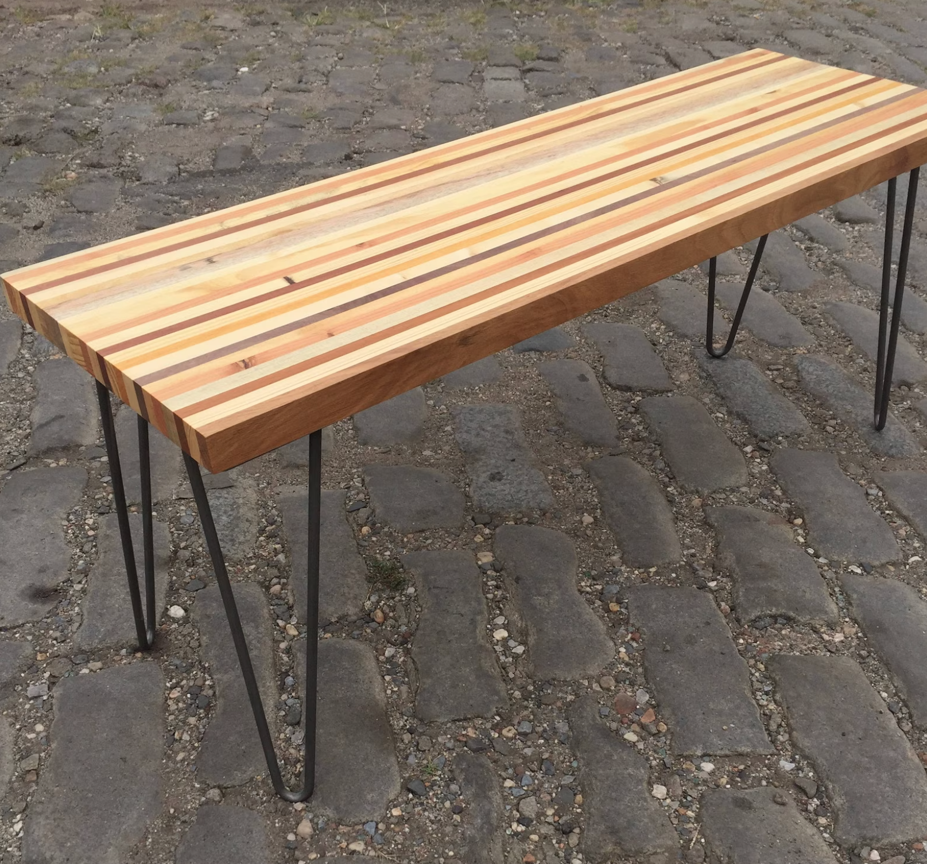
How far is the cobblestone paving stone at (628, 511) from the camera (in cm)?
259.4
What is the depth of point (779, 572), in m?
2.426
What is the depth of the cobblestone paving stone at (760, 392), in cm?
303.3
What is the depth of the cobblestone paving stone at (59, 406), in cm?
288.1
